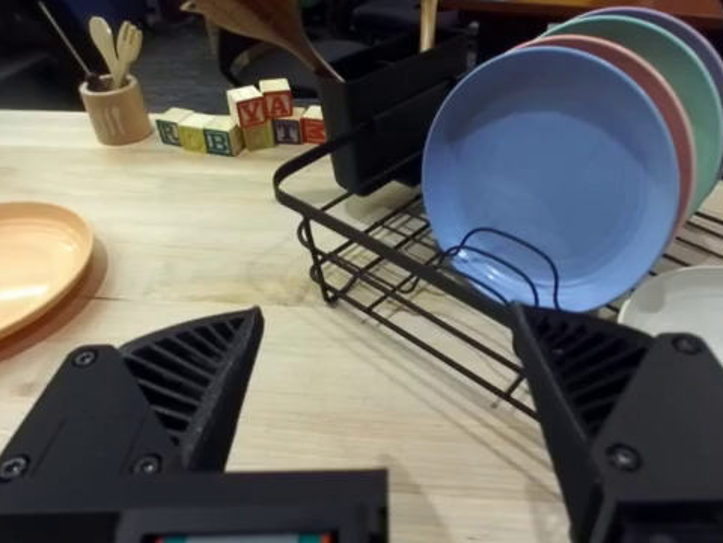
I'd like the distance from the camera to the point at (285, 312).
About 408 mm.
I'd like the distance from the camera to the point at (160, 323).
About 404 mm.
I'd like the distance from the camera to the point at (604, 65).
About 308 mm.
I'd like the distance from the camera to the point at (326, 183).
About 544 mm.
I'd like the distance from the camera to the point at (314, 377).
About 362 mm.
